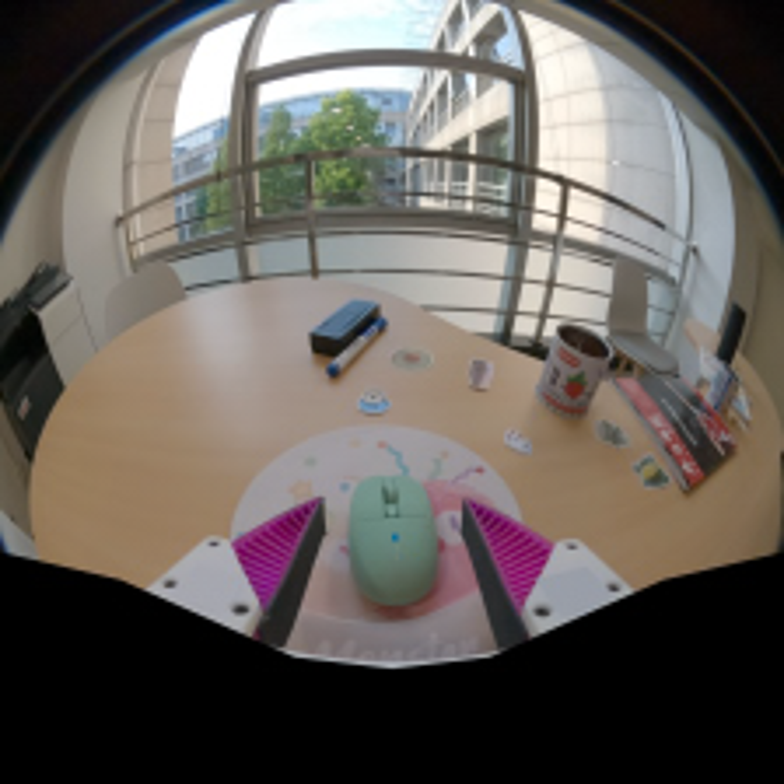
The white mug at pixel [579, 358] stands 8.2 cm high.
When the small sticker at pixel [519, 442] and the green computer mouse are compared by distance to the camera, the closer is the green computer mouse.
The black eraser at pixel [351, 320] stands 3.6 cm high.
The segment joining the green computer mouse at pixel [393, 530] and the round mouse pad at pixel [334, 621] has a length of 7.4 cm.
